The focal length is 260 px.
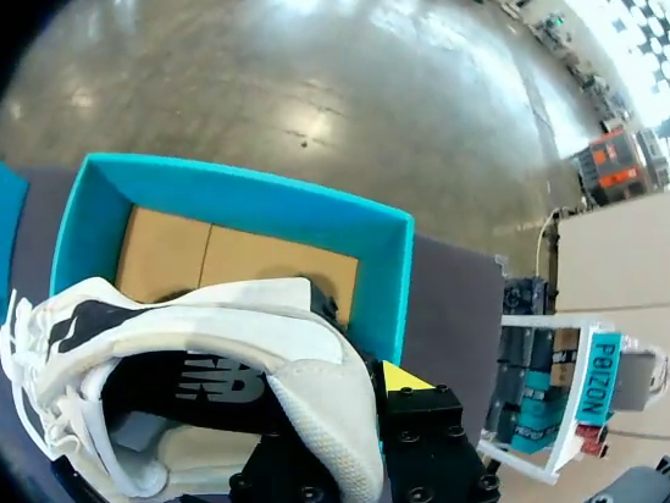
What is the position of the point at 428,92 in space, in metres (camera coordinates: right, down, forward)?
(0.672, -1.240, 1.601)

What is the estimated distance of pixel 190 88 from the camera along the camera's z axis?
44.81 inches

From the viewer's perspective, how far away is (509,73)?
222.4 cm

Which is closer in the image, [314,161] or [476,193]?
[314,161]

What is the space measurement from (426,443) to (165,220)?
1.233 ft

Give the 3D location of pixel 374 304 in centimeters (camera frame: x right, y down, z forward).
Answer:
(4.3, 5.9, 27.8)

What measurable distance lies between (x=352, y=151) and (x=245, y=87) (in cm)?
76.7

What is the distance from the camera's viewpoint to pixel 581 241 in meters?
1.325

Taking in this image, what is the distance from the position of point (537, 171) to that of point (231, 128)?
259.0cm

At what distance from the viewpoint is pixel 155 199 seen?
0.262m

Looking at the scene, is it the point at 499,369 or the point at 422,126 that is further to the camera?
the point at 422,126

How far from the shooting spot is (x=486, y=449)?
899 mm

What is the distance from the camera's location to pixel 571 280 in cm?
134.7

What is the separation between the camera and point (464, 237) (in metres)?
1.405

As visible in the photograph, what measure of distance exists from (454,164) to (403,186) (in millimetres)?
486

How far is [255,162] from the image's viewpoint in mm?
1160

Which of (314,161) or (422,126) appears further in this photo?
(422,126)

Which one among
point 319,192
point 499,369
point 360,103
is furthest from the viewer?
point 360,103

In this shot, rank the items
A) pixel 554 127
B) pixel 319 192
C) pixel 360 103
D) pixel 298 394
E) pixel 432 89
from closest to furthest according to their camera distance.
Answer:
pixel 298 394 → pixel 319 192 → pixel 360 103 → pixel 432 89 → pixel 554 127

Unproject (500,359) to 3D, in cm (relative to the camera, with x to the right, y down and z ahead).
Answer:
(90.1, 59.0, 110.5)

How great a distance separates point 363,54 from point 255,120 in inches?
41.17

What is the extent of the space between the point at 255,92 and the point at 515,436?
236.1 cm

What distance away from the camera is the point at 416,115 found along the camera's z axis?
4.927ft
